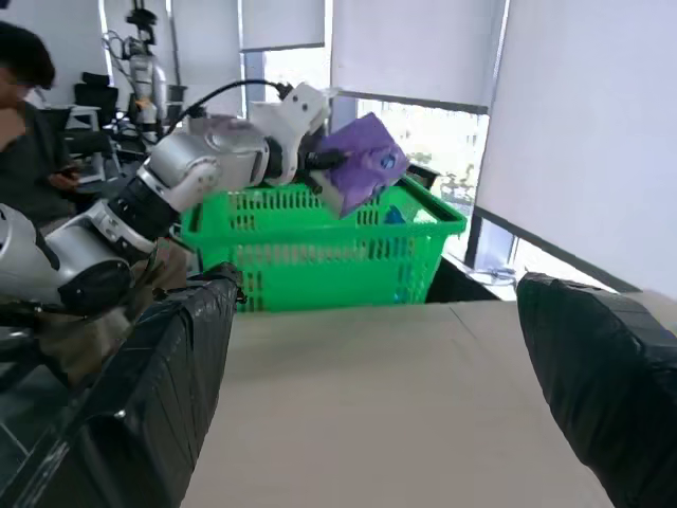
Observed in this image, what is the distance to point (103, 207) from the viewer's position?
39.1 centimetres

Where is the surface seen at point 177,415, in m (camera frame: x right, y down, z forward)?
(-0.025, 0.026, 0.066)

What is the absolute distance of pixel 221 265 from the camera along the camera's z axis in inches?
4.04

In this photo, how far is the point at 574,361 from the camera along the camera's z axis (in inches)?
3.03

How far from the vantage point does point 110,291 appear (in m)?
0.388

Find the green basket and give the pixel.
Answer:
(317, 249)

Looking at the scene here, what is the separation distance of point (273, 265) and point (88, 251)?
9.65 inches

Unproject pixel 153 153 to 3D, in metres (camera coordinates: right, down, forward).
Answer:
(-0.164, -0.093, 0.380)

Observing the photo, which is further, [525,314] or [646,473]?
[525,314]

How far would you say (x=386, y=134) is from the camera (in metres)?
0.480

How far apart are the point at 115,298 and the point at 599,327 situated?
41.3 centimetres

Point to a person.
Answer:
(23, 153)

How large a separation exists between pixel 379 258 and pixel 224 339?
1.715 feet

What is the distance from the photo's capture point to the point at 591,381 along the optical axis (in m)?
0.072

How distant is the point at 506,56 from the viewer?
1.128 m

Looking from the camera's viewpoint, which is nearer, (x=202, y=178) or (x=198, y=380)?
(x=198, y=380)

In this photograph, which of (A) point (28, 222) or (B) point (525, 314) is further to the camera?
(A) point (28, 222)

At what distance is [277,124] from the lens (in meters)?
0.426

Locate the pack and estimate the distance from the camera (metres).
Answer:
(359, 163), 0.484 metres

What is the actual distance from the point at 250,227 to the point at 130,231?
16.03 inches
